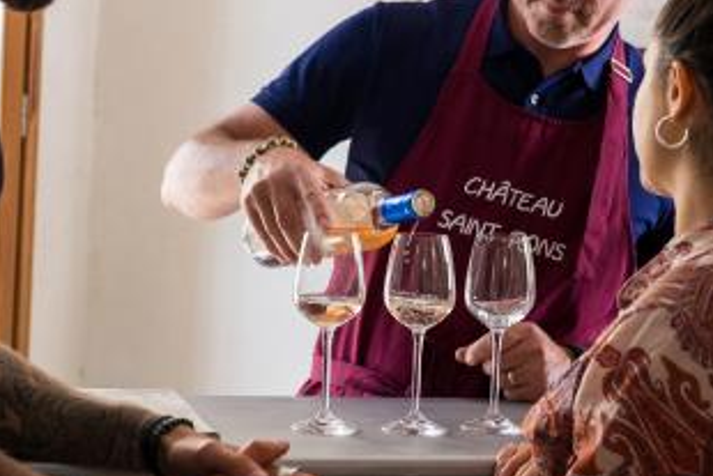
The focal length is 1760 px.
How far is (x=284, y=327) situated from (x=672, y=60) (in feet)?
9.43

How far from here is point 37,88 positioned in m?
4.08

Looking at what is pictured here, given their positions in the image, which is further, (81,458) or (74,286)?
(74,286)

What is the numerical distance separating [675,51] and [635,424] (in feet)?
1.14

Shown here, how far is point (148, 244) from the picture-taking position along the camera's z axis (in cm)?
440

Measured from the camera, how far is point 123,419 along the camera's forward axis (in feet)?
5.69

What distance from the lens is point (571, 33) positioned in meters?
2.56

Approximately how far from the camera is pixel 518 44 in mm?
2636

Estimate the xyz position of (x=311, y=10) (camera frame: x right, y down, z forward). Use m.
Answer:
(-0.11, -0.55, 4.25)

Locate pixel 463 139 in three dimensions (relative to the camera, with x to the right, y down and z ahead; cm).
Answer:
(16, -14, 259)

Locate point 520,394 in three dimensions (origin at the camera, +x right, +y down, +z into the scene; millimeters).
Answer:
(204, 194, 2217)

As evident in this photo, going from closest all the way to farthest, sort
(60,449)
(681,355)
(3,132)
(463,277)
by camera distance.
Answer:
1. (681,355)
2. (60,449)
3. (463,277)
4. (3,132)

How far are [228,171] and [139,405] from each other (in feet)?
2.54

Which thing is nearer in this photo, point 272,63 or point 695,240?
point 695,240

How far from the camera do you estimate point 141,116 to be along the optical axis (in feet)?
14.2

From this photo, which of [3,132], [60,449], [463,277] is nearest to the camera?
[60,449]

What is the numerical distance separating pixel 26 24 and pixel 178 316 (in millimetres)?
862

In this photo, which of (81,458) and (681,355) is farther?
(81,458)

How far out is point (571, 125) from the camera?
2583mm

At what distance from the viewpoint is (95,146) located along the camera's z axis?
436 cm

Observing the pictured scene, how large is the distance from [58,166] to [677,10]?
9.27 ft

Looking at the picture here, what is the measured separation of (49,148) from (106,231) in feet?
1.04

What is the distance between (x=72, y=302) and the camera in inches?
172
